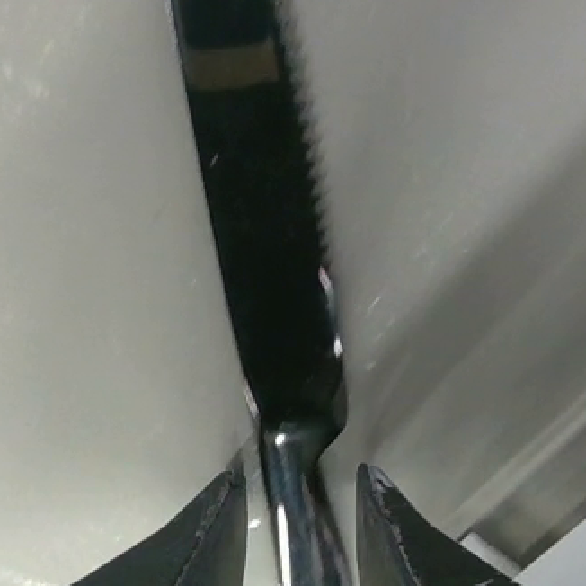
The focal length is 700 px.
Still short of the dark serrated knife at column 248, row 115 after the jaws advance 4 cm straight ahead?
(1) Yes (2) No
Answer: 2
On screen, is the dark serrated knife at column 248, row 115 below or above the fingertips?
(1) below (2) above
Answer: 2
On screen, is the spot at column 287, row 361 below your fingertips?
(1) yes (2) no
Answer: 2
